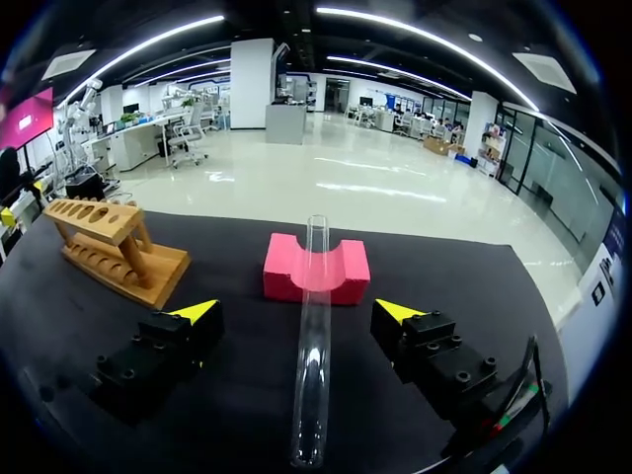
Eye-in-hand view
| nearest to cam (pixel (x=268, y=64)|the test tube at (x=313, y=326)) | The test tube at (x=313, y=326). |
| more distant of pixel (x=193, y=163) / pixel (x=325, y=130) | Pixel (x=325, y=130). |
| pixel (x=268, y=64) to the test tube at (x=313, y=326) straight line | 5.1 metres. |
| camera depth of pixel (x=159, y=154) | 3.0 metres. |
